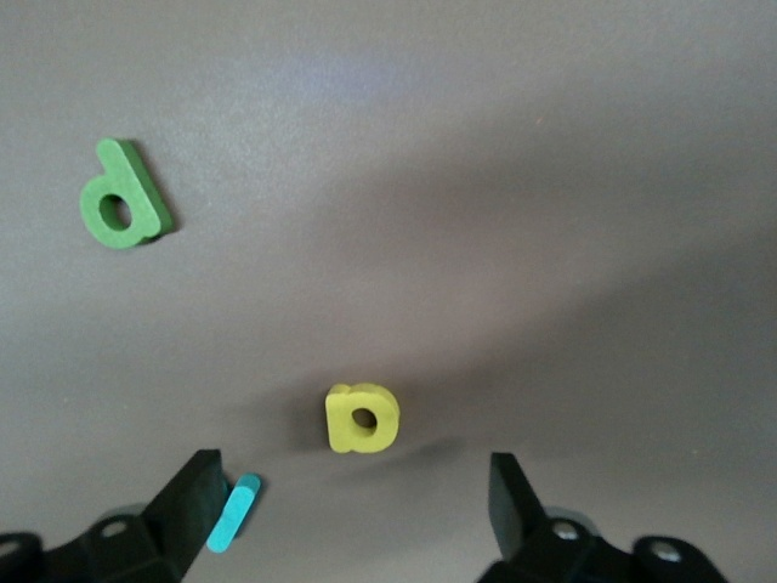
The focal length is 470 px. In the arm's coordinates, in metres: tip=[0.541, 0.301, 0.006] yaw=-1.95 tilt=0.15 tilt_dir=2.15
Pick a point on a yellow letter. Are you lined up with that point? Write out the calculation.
Yellow letter: pixel (346, 400)
Going straight down, the gripper lands at: (362, 454)
Gap right in the image ≈ -0.005 m
Gap up in the image ≈ 0.022 m
Image right, in the arm's axes = (cos(yaw), sin(yaw)) = (cos(-1.95), sin(-1.95)) = (-0.370, -0.929)
Image up, in the arm's axes = (-sin(yaw), cos(yaw)) = (0.929, -0.370)
Move = gap right × image right + gap up × image up = -0.005 × (-0.370, -0.929) + 0.022 × (0.929, -0.370) = (0.022, -0.003) m
New position = tip + move = (0.541, 0.301) + (0.022, -0.003) = (0.563, 0.298) m
Distance to move = √(0.022² + (-0.003)²) = 0.022 m
Lined up (within 0.02 m)? 0.022 ≥ 0.02, so no
